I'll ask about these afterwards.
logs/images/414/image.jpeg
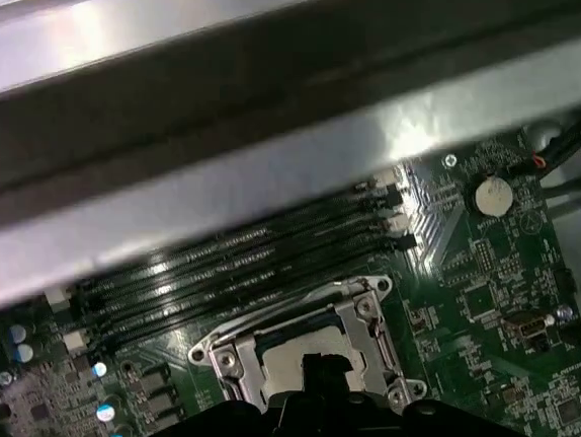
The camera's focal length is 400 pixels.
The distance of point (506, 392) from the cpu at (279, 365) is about 0.119 m.
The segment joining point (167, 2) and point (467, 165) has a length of 0.175 m.
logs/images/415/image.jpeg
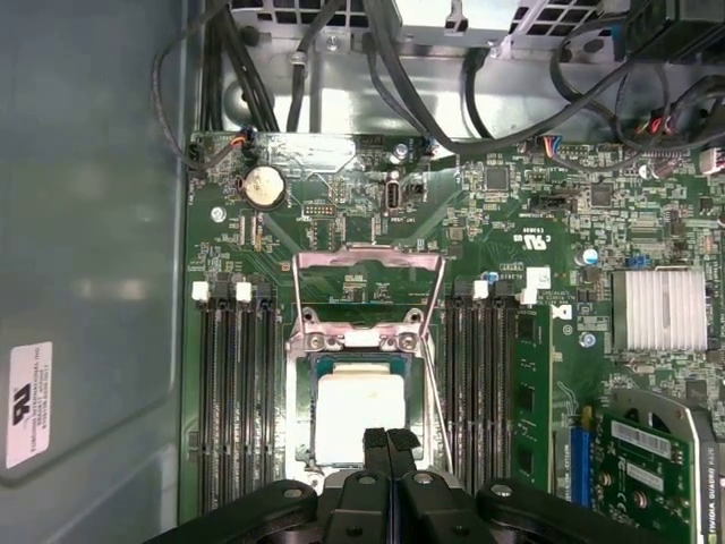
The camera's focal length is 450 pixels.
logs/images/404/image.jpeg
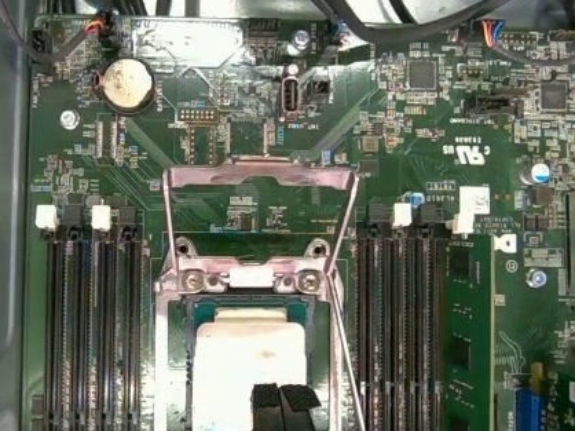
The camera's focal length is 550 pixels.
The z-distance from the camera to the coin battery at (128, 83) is 0.212 m.
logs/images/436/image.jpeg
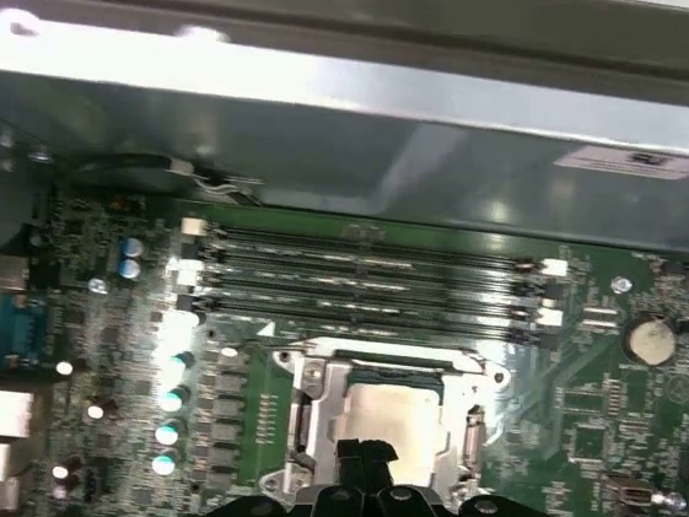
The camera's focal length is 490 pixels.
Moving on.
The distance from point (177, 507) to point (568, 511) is 0.172 m.
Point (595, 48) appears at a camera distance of 0.065 m.
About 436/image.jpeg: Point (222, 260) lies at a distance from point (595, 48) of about 0.165 m.
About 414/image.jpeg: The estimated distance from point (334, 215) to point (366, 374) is 0.077 m.
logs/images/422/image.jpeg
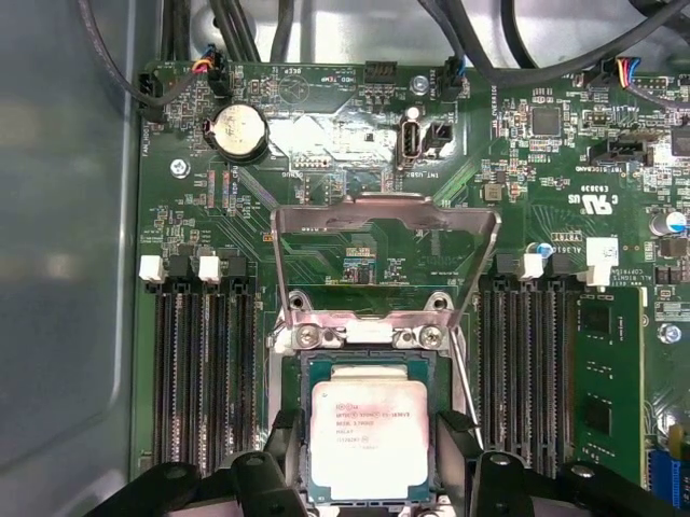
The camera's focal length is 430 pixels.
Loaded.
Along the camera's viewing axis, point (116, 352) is 0.156 m out.
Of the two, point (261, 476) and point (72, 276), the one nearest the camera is point (261, 476).
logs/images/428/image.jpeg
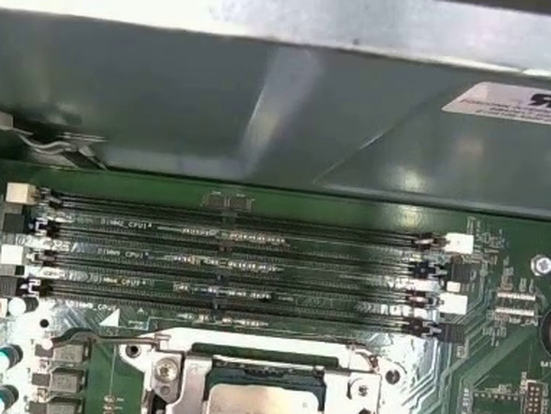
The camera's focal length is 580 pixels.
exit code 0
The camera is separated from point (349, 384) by 0.200 m.
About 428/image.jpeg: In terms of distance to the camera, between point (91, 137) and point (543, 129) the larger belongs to point (91, 137).
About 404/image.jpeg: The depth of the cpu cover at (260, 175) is 0.224 m.
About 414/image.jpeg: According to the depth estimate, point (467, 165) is 0.199 m from the camera.
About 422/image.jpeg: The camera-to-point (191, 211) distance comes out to 0.167 m.
